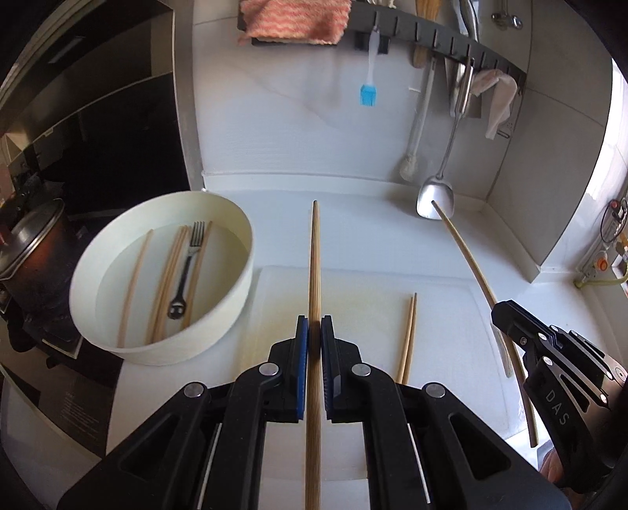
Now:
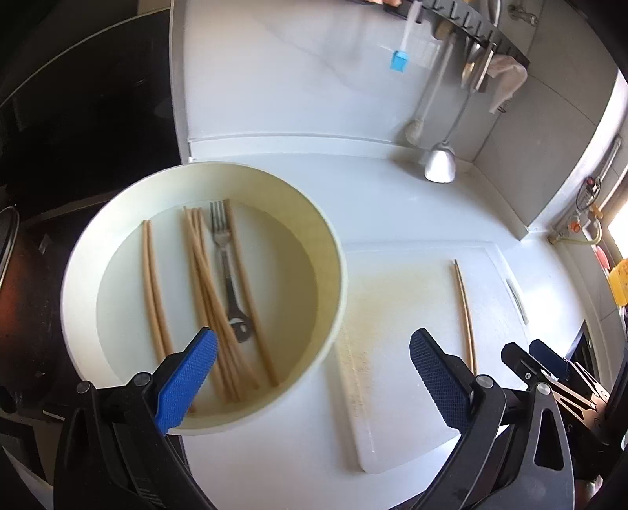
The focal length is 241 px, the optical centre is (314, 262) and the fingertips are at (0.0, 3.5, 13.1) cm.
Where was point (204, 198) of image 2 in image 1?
[194, 219]
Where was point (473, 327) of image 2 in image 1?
[412, 363]
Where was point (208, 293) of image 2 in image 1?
[167, 284]
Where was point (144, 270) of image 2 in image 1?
[136, 263]
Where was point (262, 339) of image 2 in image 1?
[187, 319]
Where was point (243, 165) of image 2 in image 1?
[221, 196]
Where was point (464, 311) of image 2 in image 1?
[405, 345]
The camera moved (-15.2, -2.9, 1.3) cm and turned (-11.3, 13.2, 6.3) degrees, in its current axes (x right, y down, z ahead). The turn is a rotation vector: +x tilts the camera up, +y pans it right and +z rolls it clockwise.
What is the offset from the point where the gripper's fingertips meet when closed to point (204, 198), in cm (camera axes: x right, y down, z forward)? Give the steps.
Same point in image 1: (194, 219)
Lens distortion: too large to triangulate
Depth ≈ 28.6 cm
Right of the camera ≈ -14.5 cm
Down from the camera ≈ -8.4 cm
From the fingertips = (right, down, depth) - fingertips = (-14.5, -8.4, 28.6) - (0.0, 3.5, 13.1) = (-14.5, -11.9, 15.5) cm
Is that point where the fingertips would close? no
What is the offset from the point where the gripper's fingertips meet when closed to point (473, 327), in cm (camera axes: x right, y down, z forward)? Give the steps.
Same point in image 1: (412, 363)
Lens distortion: too large to triangulate
Depth ≈ 26.9 cm
Right of the camera ≈ 21.9 cm
Down from the camera ≈ 9.0 cm
From the fingertips = (right, down, depth) - fingertips = (21.9, 9.0, 26.9) - (0.0, 3.5, 13.1) = (21.9, 5.5, 13.8) cm
Is that point where the fingertips would close? no
